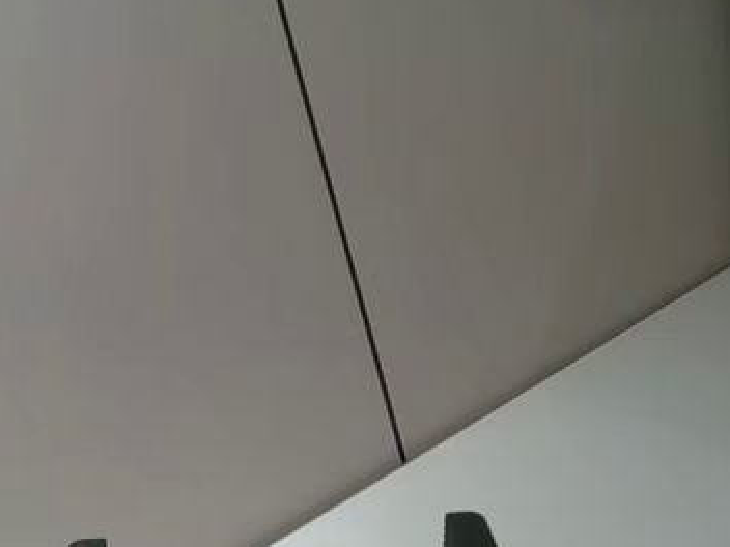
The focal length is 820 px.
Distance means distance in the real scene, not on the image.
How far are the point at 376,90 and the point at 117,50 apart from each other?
183 millimetres

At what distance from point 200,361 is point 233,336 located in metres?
0.027

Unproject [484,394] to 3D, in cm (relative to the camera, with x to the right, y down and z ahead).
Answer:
(9.2, 9.5, 66.0)

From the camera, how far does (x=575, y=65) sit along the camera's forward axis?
2.166 feet

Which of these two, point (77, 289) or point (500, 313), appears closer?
point (77, 289)

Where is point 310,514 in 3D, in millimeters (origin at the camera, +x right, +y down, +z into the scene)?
(-40, 171, 578)

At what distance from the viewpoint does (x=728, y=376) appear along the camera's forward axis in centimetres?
62.8

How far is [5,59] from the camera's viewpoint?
421 mm

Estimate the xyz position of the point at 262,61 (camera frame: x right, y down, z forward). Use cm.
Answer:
(-6.5, -13.3, 51.0)

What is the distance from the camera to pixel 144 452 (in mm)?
499

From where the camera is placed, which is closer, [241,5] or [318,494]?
[241,5]

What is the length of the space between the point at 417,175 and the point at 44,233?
0.267 meters

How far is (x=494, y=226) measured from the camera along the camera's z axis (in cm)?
64.0

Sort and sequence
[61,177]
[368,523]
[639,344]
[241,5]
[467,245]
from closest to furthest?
[61,177] → [241,5] → [368,523] → [467,245] → [639,344]

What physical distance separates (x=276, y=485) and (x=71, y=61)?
30.9 cm

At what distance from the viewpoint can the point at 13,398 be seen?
44.8cm

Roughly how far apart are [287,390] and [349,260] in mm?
100

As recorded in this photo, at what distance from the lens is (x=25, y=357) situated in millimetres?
449

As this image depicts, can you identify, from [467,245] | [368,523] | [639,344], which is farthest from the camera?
[639,344]

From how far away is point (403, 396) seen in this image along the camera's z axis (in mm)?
614

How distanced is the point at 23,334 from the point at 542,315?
41.0 centimetres

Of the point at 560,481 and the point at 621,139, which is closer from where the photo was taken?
the point at 560,481

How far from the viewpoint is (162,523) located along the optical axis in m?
0.513
